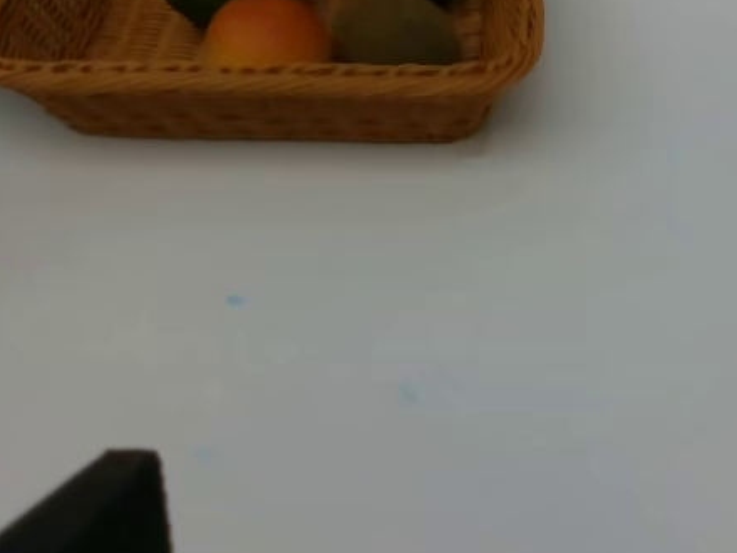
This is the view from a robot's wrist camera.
distance from fingertips to the kiwi seen at (387,24) (millimeters)	432
